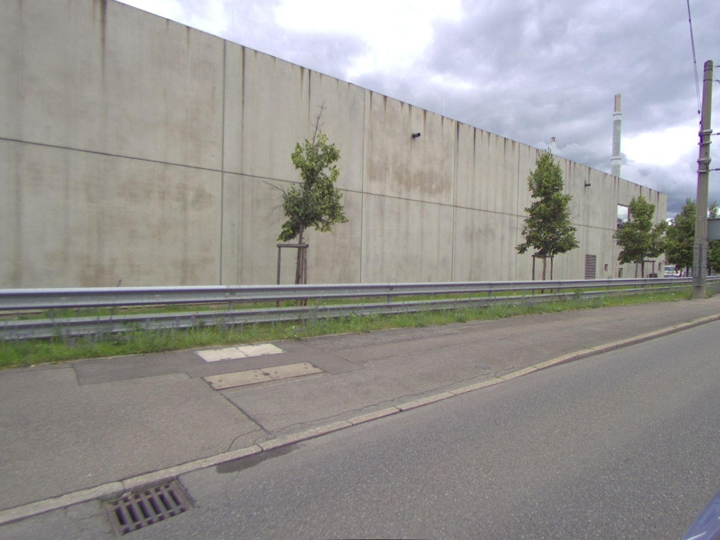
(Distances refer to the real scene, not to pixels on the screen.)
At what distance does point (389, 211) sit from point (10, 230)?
11285 mm

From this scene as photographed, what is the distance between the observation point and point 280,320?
9.03m

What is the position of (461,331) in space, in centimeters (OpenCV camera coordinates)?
(214, 124, 934)

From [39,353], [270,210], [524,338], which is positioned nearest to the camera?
[39,353]

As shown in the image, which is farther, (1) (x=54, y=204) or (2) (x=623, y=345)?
(1) (x=54, y=204)

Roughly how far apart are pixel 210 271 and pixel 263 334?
18.0 ft

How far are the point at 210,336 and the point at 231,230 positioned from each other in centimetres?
616

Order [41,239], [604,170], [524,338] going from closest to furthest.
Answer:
[524,338], [41,239], [604,170]

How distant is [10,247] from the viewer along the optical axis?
1009 cm

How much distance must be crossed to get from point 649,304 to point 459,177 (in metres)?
8.88

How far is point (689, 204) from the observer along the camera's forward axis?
31.8 metres

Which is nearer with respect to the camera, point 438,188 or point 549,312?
point 549,312

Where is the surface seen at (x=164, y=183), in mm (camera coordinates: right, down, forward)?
(-5156, -2212, 12030)

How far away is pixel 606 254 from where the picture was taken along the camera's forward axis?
1163 inches

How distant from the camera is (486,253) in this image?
69.1ft

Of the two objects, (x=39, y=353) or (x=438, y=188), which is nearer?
(x=39, y=353)

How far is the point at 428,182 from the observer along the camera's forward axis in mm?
18339

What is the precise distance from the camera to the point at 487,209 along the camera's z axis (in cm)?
2100

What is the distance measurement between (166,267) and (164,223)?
1.12 meters

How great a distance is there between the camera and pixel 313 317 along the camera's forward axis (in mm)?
8543

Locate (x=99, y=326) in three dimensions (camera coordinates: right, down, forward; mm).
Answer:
(-4122, 850, 7262)

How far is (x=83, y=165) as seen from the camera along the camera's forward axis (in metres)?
10.9

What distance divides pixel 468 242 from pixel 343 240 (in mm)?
7056
